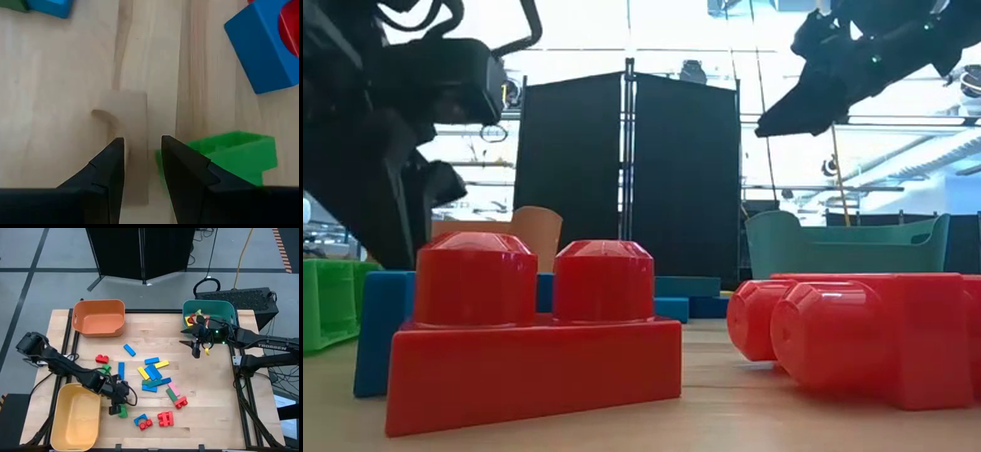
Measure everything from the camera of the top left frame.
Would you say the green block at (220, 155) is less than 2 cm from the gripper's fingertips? no
